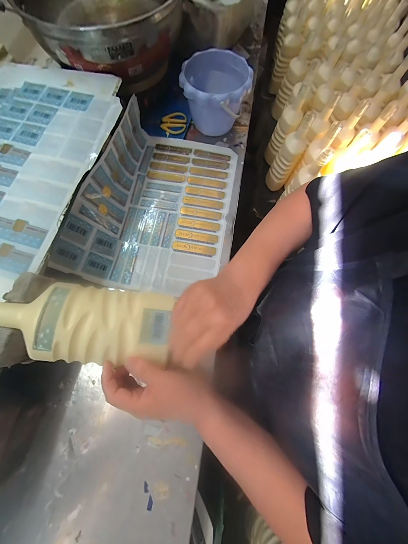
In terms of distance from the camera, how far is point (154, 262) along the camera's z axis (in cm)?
43.5

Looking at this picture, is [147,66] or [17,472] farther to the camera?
[147,66]

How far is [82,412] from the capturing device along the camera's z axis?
0.364 metres

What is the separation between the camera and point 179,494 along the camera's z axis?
328 mm

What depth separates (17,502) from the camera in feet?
1.072

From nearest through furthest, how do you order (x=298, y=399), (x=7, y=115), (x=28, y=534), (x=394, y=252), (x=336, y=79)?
1. (x=394, y=252)
2. (x=298, y=399)
3. (x=28, y=534)
4. (x=7, y=115)
5. (x=336, y=79)

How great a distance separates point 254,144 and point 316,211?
3.671ft

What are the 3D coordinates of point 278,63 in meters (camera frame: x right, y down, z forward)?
(0.317, -0.885, 0.876)

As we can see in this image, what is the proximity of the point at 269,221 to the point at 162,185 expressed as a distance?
0.961 ft

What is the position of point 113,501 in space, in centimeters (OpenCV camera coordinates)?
(-14.4, 36.6, 32.9)

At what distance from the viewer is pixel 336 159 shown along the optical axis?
679 mm

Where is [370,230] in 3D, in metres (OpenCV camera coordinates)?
(0.175, -0.044, 0.217)

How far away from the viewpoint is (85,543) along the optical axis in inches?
12.42

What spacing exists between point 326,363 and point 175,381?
0.576ft

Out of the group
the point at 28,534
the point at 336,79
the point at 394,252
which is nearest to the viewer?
the point at 394,252

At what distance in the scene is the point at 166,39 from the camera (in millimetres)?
414

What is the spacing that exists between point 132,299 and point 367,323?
0.894ft

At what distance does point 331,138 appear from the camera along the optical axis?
1.892 feet

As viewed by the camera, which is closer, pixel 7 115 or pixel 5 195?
pixel 5 195

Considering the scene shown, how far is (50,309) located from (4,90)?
0.469m

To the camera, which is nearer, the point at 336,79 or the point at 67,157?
the point at 67,157

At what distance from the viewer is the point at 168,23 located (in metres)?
0.396

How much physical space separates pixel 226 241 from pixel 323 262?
0.759 ft
